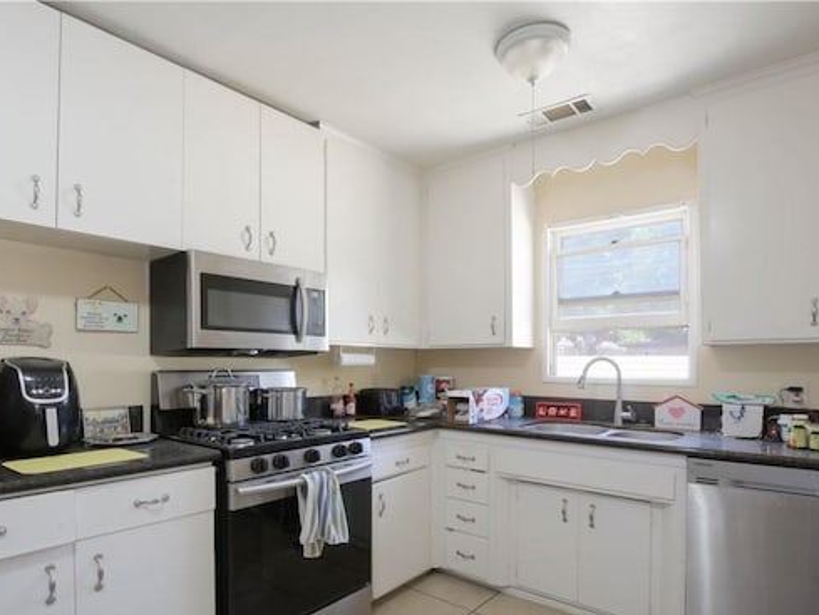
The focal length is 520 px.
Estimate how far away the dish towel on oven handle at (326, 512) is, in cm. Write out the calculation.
Endpoints: (309, 470), (320, 555)
Real size ≈ 33.5 cm
Size in pixels = √((320 − 309)² + (555 − 470)²) = 86 px
Distance from the camera = focal length × real size ÷ size in pixels = 520 × 33.5 ÷ 86 = 202.6 cm
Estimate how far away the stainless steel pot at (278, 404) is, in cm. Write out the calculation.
Endpoints: (250, 405), (305, 403)
Real size ≈ 27.7 cm
Size in pixels = √((305 − 250)² + (405 − 403)²) = 55 px
Distance from the camera = focal length × real size ÷ size in pixels = 520 × 27.7 ÷ 55 = 261.9 cm
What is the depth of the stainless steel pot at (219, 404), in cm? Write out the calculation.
Endpoints: (183, 397), (249, 397)
Real size ≈ 30.0 cm
Size in pixels = 249 − 183 = 66 px
Distance from the camera = focal length × real size ÷ size in pixels = 520 × 30.0 ÷ 66 = 236.4 cm
